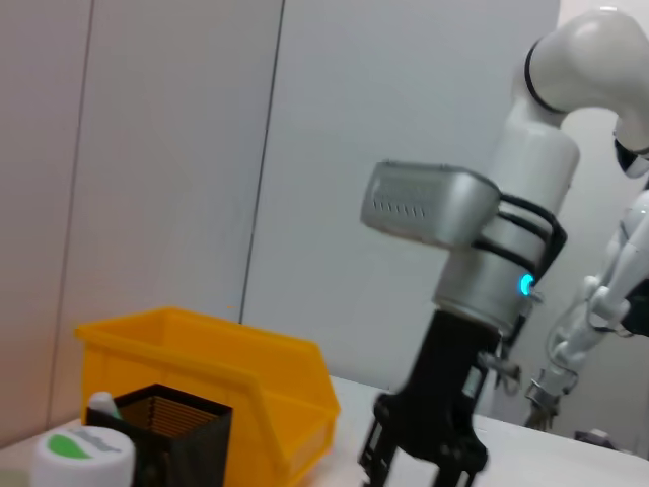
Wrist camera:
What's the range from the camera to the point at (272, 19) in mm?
902
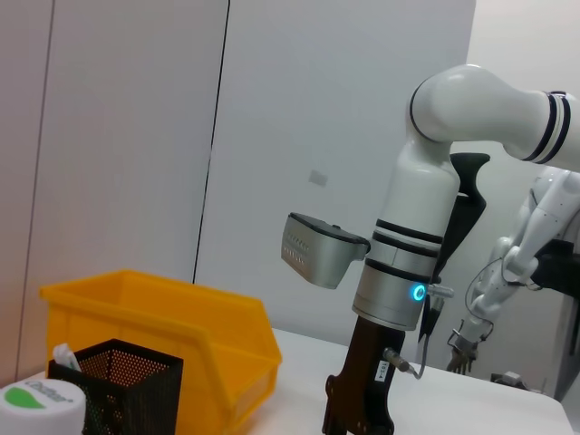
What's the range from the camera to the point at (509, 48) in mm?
2312
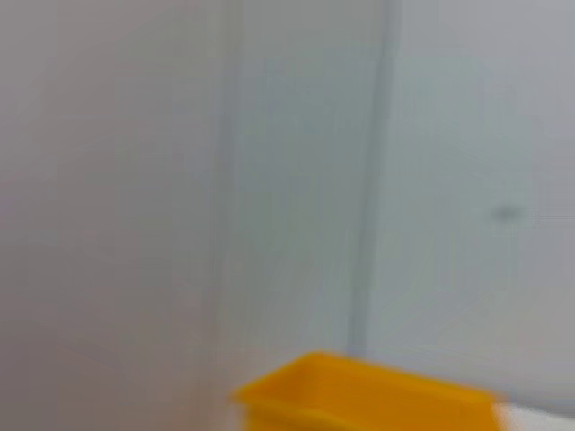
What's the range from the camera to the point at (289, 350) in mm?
666
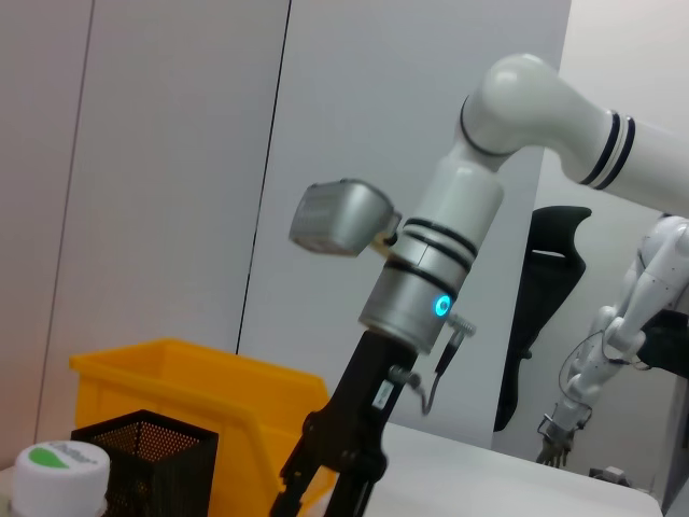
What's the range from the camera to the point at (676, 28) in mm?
2275
